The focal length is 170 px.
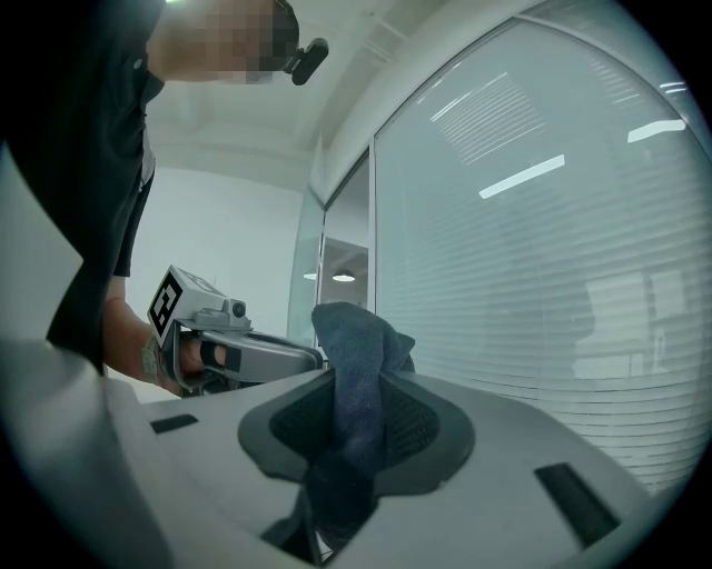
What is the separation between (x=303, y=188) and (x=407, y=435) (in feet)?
6.851

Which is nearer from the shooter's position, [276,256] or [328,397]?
[328,397]

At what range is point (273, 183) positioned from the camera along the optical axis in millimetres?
1547

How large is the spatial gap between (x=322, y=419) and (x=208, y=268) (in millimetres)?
1673

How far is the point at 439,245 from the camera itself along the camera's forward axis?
1.497ft

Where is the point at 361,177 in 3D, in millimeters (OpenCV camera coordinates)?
(31, -784, 1124)

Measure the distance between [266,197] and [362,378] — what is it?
1.927 metres

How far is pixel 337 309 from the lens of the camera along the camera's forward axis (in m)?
0.110

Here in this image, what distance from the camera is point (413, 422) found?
0.211 feet

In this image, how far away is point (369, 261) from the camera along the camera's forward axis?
74.2 cm

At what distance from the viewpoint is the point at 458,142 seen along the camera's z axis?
391 mm

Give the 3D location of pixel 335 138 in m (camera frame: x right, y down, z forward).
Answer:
(-0.267, -1.807, 1.706)

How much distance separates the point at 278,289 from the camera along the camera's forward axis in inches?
57.54

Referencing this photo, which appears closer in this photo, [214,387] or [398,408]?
[398,408]

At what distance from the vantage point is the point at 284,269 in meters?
1.505

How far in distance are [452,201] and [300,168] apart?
197.1 cm

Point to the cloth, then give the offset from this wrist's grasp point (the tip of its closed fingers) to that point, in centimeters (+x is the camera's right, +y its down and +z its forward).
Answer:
[356,339], offset (0.7, -1.8, -0.6)

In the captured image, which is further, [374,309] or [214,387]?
[374,309]
